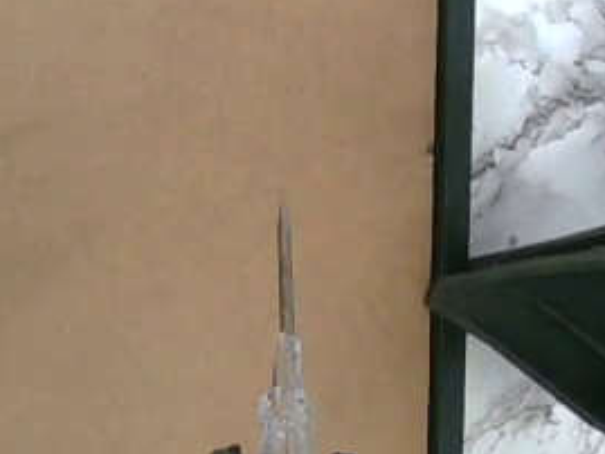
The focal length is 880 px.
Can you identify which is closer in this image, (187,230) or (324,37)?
(187,230)

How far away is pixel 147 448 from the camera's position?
0.835ft

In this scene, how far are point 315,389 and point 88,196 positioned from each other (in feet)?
0.336

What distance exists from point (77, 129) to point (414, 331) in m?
0.146

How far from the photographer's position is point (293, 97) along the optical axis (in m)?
0.284

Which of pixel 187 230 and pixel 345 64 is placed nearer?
pixel 187 230

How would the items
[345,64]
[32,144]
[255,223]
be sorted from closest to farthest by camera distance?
[32,144] < [255,223] < [345,64]

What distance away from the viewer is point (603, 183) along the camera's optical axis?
1.362ft

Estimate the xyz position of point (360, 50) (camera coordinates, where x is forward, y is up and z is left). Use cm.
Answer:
(30.2, 5.7, -1.9)

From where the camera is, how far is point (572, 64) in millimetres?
394

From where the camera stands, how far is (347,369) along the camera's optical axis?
0.996ft

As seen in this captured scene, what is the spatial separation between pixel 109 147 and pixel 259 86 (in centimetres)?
5.4

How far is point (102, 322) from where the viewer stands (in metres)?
0.245

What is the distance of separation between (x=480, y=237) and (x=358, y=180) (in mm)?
81

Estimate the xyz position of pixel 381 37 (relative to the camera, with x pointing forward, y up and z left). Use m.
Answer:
(0.307, 0.062, -0.026)

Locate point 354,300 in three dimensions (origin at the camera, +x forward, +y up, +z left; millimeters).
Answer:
(304, -26, -18)

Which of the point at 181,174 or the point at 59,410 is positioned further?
the point at 181,174

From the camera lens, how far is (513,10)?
36.7 cm

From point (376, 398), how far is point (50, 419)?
0.406 ft

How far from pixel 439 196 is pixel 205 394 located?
117mm

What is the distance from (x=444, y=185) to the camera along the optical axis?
32.5 cm

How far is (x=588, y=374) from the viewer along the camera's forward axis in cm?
30.2

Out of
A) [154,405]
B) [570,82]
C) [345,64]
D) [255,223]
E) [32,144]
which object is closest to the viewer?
[32,144]
